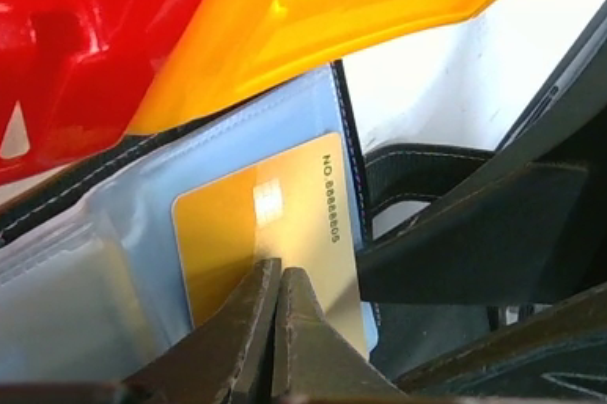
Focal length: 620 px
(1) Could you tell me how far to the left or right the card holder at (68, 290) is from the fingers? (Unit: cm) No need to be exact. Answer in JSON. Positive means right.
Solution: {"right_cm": -4}
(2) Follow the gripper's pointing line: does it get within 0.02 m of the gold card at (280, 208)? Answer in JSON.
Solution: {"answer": true}
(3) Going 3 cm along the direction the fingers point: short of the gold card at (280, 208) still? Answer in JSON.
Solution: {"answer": false}
